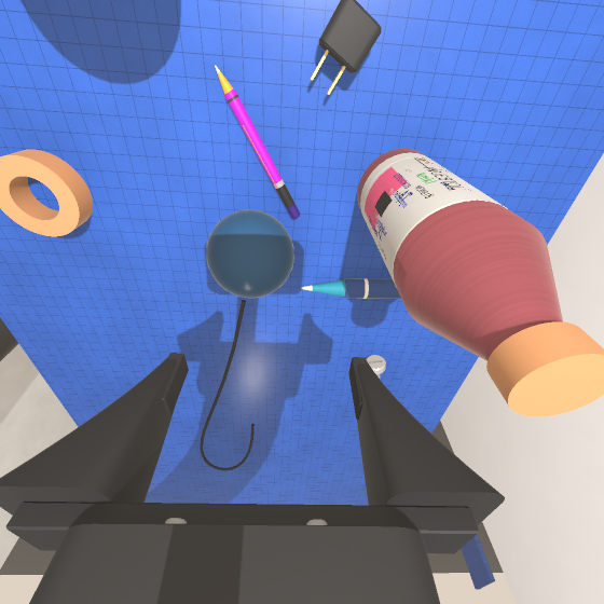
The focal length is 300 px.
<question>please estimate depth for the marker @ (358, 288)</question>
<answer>27.4cm</answer>
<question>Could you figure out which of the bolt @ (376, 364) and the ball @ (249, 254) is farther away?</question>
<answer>the bolt</answer>
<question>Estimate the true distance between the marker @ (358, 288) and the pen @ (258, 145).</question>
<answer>14.2cm</answer>
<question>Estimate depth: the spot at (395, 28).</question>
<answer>18.0cm</answer>
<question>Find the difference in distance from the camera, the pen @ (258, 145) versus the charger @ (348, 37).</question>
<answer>4.6cm</answer>
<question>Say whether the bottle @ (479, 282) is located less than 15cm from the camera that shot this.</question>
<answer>yes</answer>
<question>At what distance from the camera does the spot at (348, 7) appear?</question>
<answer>15.6cm</answer>
